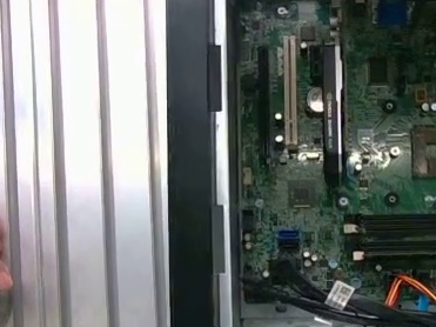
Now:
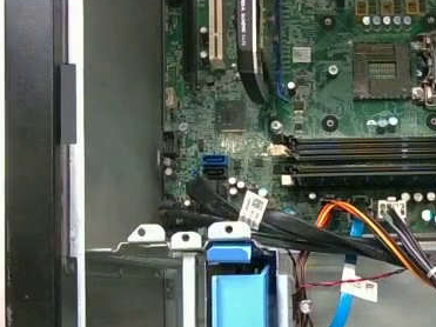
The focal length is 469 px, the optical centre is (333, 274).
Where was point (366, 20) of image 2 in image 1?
[425, 106]
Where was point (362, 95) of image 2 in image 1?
[421, 174]
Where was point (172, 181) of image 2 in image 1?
[249, 253]
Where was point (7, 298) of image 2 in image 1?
out of view
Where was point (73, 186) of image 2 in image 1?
[222, 308]
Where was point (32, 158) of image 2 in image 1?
[192, 288]
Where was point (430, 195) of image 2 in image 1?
out of view
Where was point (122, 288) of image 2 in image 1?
out of view
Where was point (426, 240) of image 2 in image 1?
out of view
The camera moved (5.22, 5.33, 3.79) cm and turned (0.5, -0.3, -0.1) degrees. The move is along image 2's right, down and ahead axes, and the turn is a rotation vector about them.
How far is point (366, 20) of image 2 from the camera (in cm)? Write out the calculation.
In image 1: (425, 106)
Lens distortion: small
With the camera's turn undone = (425, 106) rotated by (-0.5, 0.3, 0.1) degrees = (428, 111)
Parallax in y = 111 − 20 = 91 px
Pixels from centre = 111 − 274 = -163 px
Depth = (focal length × move down − pixels from centre × move ahead) / parallax = (469 × 5.33 − (-163) × 3.79) / 91 = (2499.77 − (-617.77)) / 91 = 3117.54 / 91 = 34.3 cm
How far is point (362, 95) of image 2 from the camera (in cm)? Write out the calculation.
In image 1: (421, 174)
Lens distortion: small
With the camera's turn undone = (421, 174) rotated by (-0.5, 0.3, 0.1) degrees = (424, 178)
Parallax in y = 178 − 95 = 83 px
Pixels from centre = 178 − 274 = -96 px
Depth = (focal length × move down − pixels from centre × move ahead) / parallax = (469 × 5.33 − (-96) × 3.79) / 83 = (2499.77 − (-363.84)) / 83 = 2863.61 / 83 = 34.5 cm
